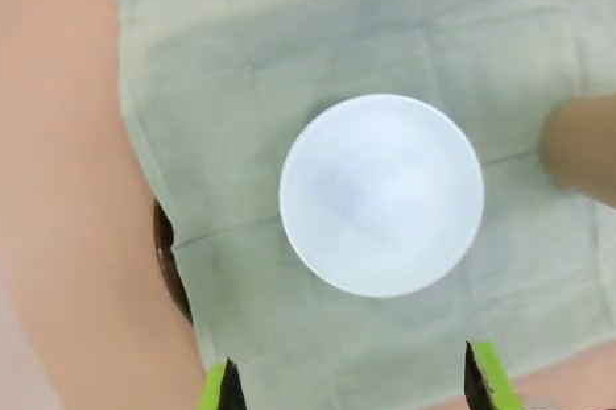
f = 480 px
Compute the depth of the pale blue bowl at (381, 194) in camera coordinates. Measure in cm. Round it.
The pale blue bowl at (381, 194) sits about 28cm away.

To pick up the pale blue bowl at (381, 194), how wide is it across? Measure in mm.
Probably around 115mm.

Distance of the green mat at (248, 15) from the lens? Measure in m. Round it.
Roughly 0.28m.

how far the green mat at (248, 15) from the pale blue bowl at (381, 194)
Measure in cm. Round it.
14cm

